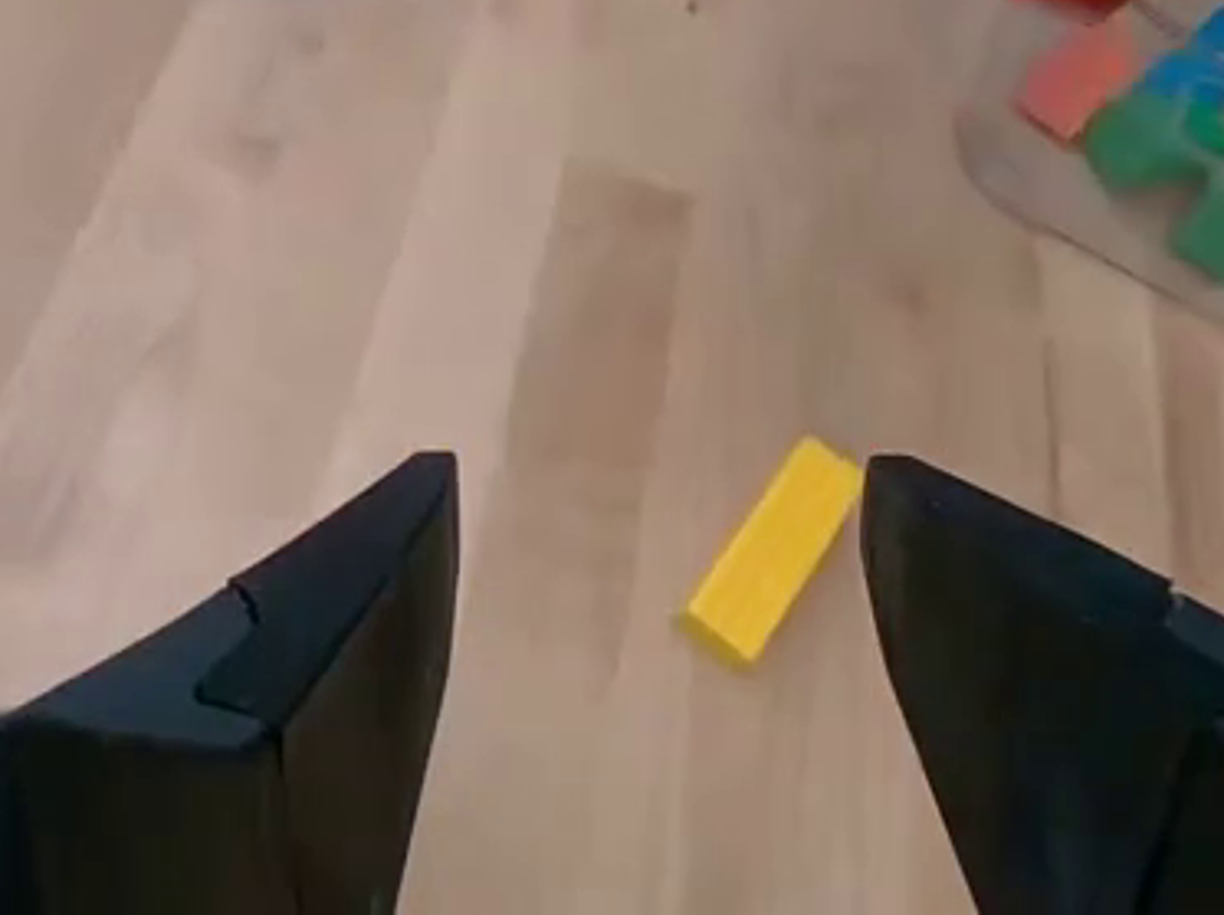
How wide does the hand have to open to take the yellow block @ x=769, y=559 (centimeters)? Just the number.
2.4

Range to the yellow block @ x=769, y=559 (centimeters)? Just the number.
31.3

